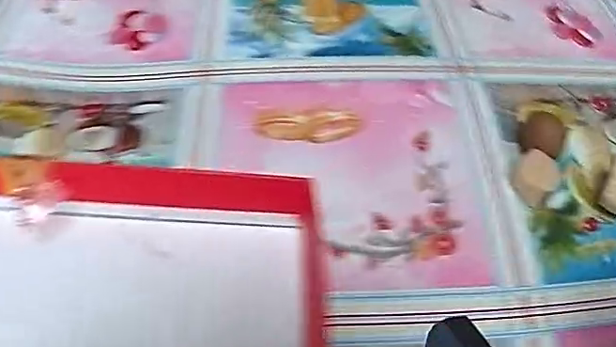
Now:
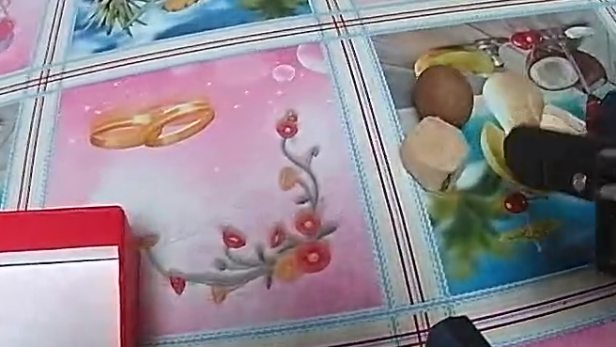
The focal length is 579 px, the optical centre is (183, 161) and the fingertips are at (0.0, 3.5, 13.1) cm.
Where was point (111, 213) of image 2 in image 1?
[302, 186]
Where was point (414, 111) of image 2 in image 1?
[519, 145]
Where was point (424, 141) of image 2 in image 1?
[530, 169]
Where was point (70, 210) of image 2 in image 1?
[267, 178]
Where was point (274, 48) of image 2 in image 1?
[408, 79]
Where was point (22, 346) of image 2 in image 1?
[206, 289]
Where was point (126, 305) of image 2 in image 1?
[314, 262]
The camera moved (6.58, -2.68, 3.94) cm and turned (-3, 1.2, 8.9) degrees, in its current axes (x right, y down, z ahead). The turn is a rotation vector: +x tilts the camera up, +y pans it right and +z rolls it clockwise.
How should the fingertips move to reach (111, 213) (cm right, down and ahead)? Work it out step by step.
Same point in image 1: (302, 186)
Lens distortion: small
With the camera's turn undone = (302, 186) rotated by (3, -1.2, -8.9) degrees = (290, 138)
Shift in x = 290 − 111 = 179 px
Pixels from centre = 290 − 183 = 107 px
Depth = (focal length × move right − pixels from centre × move ahead) / shift = (579 × 6.58 − 107 × 3.94) / 179 = (3809.82 − 421.58) / 179 = 3388.24 / 179 = 18.9 cm
Right of the camera = (x − centre x) × depth / focal length = (111 − 183) × 18.9 / 579 = -2.4 cm
Down from the camera = (y − centre y) × depth / focal length = (213 − 161) × 18.9 / 579 = 1.7 cm
From the fingertips = (right, down, depth) − fingertips = (-2.4, 1.7, 18.9) − (0.0, 3.5, 13.1) = (-2.4, -1.8, 5.8) cm
If I closed now, would that point be between the fingertips? no
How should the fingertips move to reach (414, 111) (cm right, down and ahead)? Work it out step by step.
Same point in image 1: (519, 145)
Lens distortion: too large to triangulate
Estimated depth ≈ 21.9 cm
Right of the camera ≈ 9.3 cm
Down from the camera ≈ -2.0 cm
From the fingertips = (right, down, depth) − fingertips = (9.3, -2.0, 21.9) − (0.0, 3.5, 13.1) = (9.3, -5.5, 8.8) cm
If I closed now, would that point be between the fingertips? no
